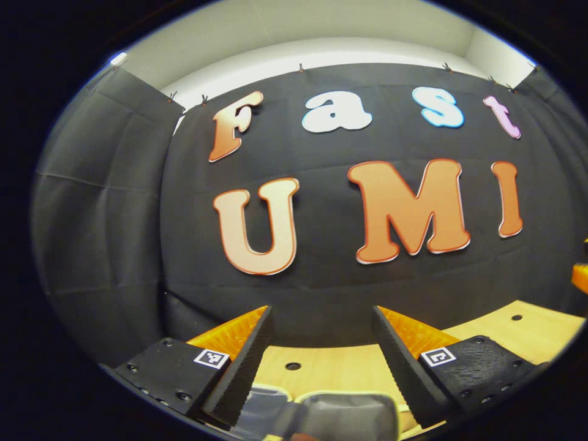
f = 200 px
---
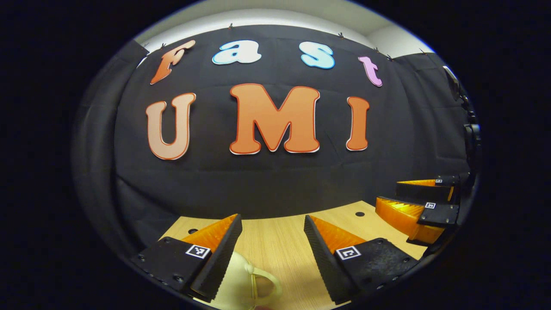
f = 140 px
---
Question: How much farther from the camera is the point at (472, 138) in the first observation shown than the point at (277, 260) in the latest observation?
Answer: 0.069 m

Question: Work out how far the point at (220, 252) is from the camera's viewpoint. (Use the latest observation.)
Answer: around 0.062 m

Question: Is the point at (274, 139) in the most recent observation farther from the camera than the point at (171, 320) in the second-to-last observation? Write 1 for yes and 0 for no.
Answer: 0

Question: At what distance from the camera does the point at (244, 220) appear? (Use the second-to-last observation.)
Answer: around 0.625 m

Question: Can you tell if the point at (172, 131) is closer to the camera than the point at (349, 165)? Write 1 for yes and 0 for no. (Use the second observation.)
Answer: 1

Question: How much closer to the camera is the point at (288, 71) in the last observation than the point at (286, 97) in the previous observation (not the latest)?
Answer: 0.193 m

